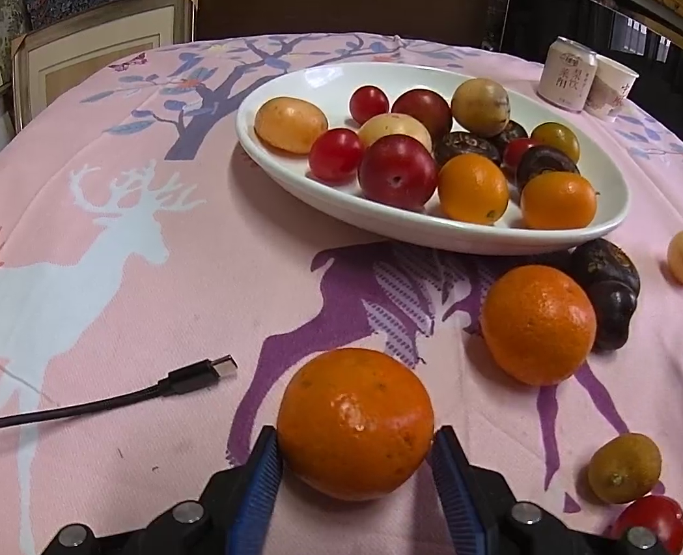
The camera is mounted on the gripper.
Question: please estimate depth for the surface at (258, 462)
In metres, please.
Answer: ~0.092 metres

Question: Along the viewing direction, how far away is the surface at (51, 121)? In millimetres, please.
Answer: ~313 millimetres

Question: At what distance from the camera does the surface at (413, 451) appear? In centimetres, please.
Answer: ~9.5 centimetres

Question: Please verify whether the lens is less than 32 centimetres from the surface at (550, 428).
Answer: yep

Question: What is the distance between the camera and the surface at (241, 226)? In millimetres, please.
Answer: ~202 millimetres

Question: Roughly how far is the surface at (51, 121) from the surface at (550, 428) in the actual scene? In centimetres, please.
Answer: ~48.1 centimetres

